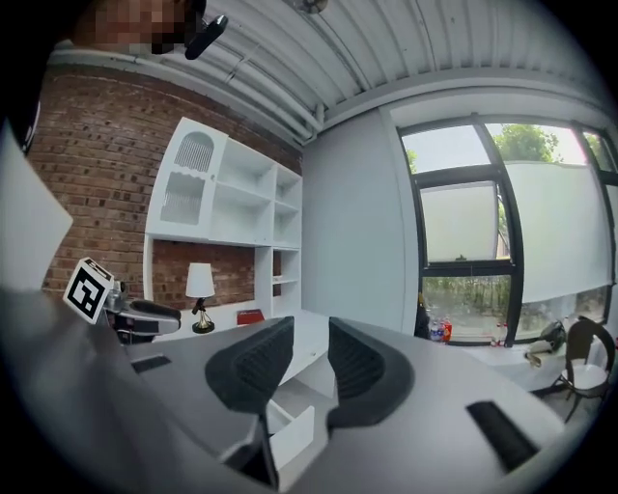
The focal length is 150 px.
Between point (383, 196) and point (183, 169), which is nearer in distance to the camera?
point (183, 169)

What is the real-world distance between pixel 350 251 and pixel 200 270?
3.612ft

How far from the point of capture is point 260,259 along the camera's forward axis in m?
1.06

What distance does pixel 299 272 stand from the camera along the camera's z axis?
1183mm

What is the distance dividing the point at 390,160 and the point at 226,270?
1628 millimetres

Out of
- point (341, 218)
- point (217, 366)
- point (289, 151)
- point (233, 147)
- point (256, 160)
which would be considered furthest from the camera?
point (289, 151)

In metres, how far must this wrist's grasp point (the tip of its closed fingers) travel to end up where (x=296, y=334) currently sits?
0.80

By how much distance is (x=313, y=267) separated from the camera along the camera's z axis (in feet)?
4.81

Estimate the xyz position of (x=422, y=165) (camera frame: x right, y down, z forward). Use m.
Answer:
(1.126, -0.812, 1.154)

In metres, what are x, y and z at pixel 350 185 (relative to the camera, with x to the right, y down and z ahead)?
(0.366, -0.566, 1.297)

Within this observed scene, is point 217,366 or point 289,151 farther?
point 289,151

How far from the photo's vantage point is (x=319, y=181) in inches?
60.33

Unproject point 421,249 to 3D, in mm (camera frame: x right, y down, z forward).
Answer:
(977, 36, 1114)

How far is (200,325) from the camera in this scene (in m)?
0.65

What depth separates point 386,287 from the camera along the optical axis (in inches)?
40.55

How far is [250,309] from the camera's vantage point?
3.389 feet

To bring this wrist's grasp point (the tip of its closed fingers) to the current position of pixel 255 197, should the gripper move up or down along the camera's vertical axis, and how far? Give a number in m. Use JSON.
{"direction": "up", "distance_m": 0.384}

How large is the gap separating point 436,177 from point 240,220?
177.9cm

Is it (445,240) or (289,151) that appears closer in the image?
(445,240)

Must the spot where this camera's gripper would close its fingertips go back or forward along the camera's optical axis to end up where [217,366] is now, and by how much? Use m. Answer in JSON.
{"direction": "back", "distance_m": 0.062}

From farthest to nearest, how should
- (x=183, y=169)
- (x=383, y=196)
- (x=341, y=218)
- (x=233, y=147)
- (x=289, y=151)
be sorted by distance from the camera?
1. (x=289, y=151)
2. (x=341, y=218)
3. (x=383, y=196)
4. (x=233, y=147)
5. (x=183, y=169)

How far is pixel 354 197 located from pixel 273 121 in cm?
116.1

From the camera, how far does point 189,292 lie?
0.61 m

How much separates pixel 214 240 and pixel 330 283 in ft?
3.34

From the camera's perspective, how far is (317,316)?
1.02m

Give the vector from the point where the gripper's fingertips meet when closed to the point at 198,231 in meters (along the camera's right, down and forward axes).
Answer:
(-0.548, -0.123, 0.503)

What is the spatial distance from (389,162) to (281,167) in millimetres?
927
